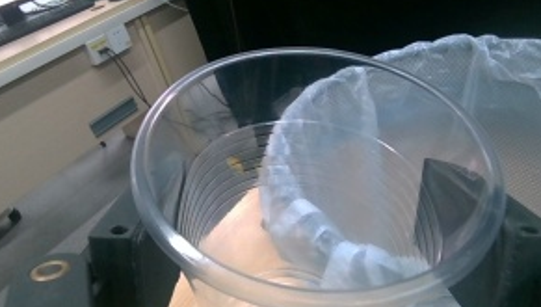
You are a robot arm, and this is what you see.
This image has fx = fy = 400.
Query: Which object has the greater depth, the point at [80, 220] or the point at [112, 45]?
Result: the point at [80, 220]
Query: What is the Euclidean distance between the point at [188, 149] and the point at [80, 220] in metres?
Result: 1.81 metres
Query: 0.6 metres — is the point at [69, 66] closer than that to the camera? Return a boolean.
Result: false
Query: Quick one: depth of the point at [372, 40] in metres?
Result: 1.40 metres
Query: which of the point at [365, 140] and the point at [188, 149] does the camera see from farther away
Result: the point at [365, 140]
